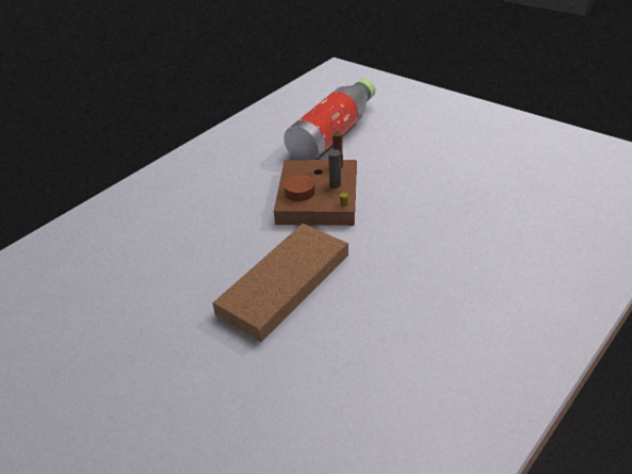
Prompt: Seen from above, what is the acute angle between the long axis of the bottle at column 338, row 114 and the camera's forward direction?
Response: 35°

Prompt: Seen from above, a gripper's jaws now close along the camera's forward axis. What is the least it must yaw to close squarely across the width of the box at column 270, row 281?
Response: 54°

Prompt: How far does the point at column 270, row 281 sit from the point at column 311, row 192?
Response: 13 cm

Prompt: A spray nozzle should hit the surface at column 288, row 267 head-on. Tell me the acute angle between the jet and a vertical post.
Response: 0°

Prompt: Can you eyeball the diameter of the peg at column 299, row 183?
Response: 3 cm

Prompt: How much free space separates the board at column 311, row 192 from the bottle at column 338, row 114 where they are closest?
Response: 1 cm

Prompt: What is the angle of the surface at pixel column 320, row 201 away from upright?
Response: 90°

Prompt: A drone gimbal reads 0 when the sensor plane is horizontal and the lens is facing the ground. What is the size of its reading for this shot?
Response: 49°

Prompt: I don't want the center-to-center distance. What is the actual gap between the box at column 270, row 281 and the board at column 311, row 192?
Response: 2 cm

